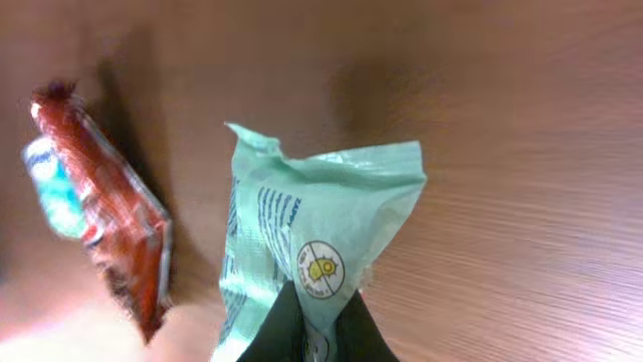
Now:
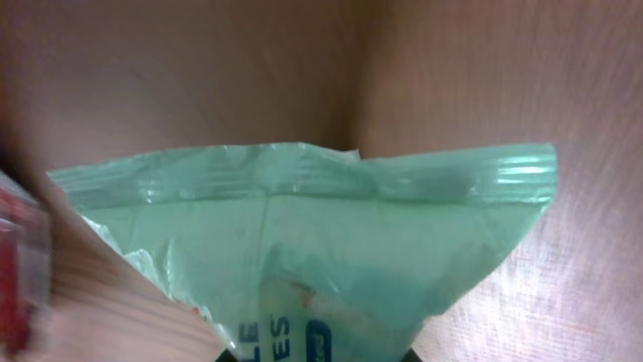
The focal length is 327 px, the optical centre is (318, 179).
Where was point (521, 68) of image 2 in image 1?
[483, 66]
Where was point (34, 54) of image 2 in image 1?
[160, 112]
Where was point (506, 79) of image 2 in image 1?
[473, 77]
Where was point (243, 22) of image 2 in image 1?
[276, 68]
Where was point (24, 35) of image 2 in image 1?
[155, 101]
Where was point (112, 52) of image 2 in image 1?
[200, 103]
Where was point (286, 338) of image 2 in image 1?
on the gripper
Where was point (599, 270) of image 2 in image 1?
[621, 257]
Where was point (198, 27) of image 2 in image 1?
[249, 77]
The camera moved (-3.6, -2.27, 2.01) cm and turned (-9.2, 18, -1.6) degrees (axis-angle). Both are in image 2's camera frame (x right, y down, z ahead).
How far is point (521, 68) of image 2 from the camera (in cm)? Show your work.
Same point in image 1: (483, 66)
Lens distortion: small
With the camera's turn undone = (483, 66) rotated by (9.2, -18, 1.6) degrees = (378, 22)
Shift in x = 378 - 521 = -143 px
Pixels from centre = 378 - 318 = 60 px
Depth = (focal length × move right - pixels from centre × move ahead) / shift = (327 × (-3.6) - 60 × 2.01) / (-143) = (-1177.2 - 120.6) / (-143) = -1297.8 / (-143) = 9.1 cm
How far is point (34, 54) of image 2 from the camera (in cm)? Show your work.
Same point in image 1: (160, 112)
Lens distortion: small
With the camera's turn undone = (160, 112) rotated by (9.2, -18, 1.6) degrees = (-8, 21)
Shift in x = -8 - 34 = -42 px
Pixels from centre = -8 - 318 = -326 px
Depth = (focal length × move right - pixels from centre × move ahead) / shift = (327 × (-3.6) - (-326) × 2.01) / (-42) = (-1177.2 - (-655.26)) / (-42) = -521.94 / (-42) = 12.4 cm
